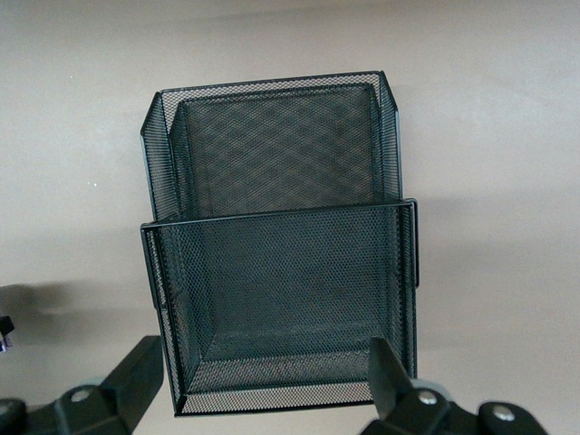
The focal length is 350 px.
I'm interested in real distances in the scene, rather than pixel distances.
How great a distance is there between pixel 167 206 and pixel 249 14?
0.257 m

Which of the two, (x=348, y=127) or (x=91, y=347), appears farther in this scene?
(x=91, y=347)

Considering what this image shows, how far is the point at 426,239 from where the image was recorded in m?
0.471

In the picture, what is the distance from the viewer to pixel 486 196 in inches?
18.10

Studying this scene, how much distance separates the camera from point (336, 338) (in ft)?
1.597

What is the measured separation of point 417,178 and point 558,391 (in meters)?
0.380

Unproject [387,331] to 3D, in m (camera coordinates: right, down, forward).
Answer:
(0.133, 0.157, 0.488)

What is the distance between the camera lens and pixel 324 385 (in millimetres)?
374

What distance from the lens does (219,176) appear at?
18.13 inches

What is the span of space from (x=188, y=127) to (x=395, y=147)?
0.865 feet

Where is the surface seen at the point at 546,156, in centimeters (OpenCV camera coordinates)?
(32.9, -8.1, 45.0)

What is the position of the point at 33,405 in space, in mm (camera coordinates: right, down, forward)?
(-386, 279, 521)

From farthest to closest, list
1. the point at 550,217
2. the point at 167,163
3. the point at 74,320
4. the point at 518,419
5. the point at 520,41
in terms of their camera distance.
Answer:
the point at 74,320, the point at 550,217, the point at 520,41, the point at 167,163, the point at 518,419

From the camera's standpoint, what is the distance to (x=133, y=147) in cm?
45.7

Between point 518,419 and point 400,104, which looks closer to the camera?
point 518,419

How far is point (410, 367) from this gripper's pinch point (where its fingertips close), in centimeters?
24.7

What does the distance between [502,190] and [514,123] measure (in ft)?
0.282

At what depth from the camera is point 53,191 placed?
468mm

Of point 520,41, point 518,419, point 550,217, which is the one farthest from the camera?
point 550,217

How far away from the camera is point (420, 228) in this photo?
0.469 metres

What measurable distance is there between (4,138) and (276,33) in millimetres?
380

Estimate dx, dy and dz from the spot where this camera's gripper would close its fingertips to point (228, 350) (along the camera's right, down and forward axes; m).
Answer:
(-0.074, 0.117, 0.306)

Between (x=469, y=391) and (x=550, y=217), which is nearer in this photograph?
(x=550, y=217)

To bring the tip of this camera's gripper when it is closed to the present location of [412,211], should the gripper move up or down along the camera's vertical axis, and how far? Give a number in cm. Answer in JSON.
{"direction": "up", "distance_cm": 6.7}

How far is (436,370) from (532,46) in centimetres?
44.6

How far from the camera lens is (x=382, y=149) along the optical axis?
39.4 cm

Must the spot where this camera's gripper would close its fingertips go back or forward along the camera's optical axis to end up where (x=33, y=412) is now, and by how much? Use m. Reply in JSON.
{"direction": "back", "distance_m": 0.058}
